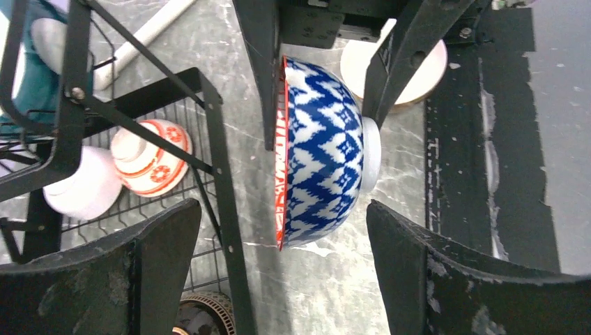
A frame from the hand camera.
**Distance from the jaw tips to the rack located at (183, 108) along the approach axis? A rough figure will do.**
30 cm

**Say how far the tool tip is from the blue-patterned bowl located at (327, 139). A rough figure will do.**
4 cm

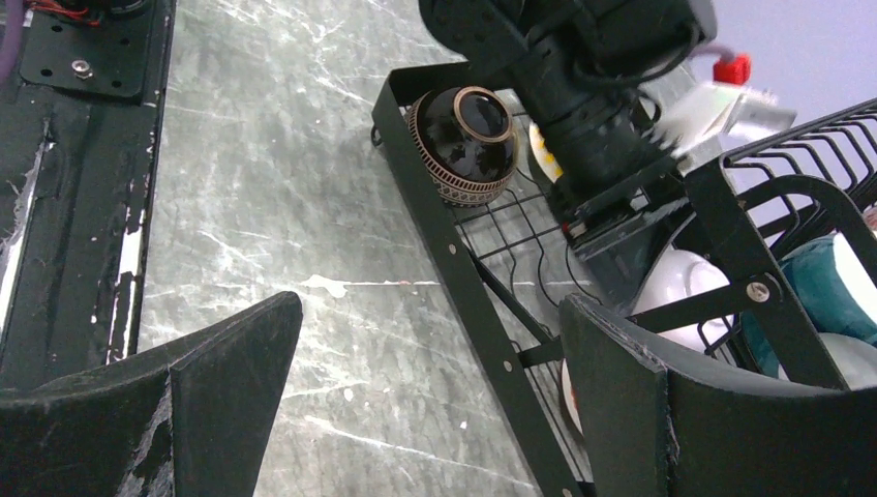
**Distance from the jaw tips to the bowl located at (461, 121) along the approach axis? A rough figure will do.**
22 cm

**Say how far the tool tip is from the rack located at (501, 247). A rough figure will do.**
27 cm

